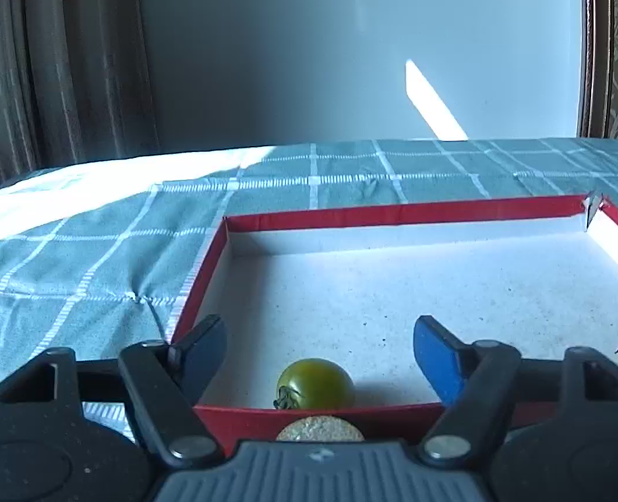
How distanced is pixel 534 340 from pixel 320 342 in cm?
12.5

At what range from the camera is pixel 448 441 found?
63 millimetres

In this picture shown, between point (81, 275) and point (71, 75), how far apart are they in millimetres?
890

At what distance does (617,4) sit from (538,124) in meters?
0.375

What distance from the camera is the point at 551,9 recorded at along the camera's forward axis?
31.19 inches

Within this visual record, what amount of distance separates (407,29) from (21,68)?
90.9 centimetres

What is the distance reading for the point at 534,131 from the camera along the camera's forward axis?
95.2 cm

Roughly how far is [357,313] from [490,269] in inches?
4.17

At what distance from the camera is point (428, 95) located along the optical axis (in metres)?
0.999

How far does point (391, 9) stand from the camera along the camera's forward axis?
3.032ft

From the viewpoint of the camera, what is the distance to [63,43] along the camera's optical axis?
0.796 meters

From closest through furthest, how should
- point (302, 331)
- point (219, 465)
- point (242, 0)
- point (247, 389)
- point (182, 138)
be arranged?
point (219, 465), point (247, 389), point (302, 331), point (242, 0), point (182, 138)

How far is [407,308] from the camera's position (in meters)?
0.261

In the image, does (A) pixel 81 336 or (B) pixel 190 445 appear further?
(A) pixel 81 336

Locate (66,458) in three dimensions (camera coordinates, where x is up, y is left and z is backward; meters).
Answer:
(-0.033, 0.038, -0.054)

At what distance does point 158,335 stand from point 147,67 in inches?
44.48

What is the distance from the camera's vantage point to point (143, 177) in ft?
1.685

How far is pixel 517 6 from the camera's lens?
0.820 metres

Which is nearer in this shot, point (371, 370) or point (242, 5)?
point (371, 370)

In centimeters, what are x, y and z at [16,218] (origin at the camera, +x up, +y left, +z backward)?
(3.1, 34.4, -42.6)

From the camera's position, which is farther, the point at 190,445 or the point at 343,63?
the point at 343,63

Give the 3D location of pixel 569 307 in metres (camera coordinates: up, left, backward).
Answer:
(-0.040, -0.169, -0.245)

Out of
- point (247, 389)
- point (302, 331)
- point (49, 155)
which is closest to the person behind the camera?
point (247, 389)
